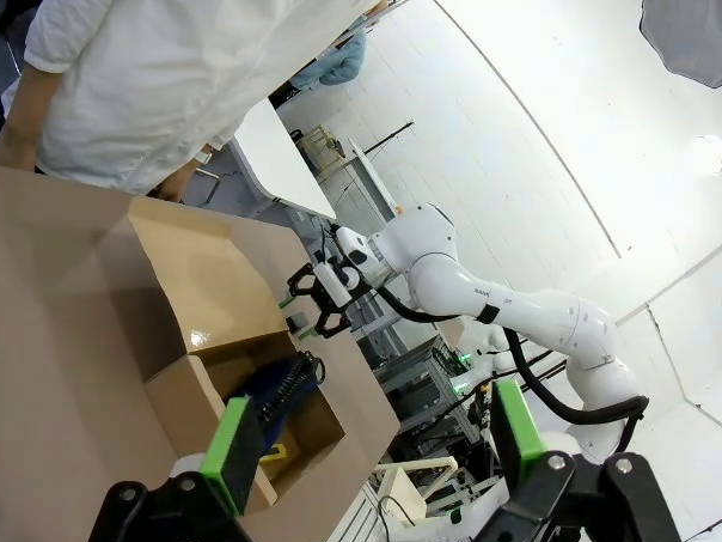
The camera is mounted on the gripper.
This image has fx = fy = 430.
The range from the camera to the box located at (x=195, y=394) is 16.2 in.
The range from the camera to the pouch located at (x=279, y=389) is 20.4 in.
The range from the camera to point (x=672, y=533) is 2.4 in.
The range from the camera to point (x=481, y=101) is 161.9 in.
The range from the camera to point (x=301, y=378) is 21.6 in.
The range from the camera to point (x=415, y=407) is 112.2 in.
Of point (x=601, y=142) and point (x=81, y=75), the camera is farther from point (x=601, y=142).
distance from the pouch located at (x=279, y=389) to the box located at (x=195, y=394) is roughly 5.1 in
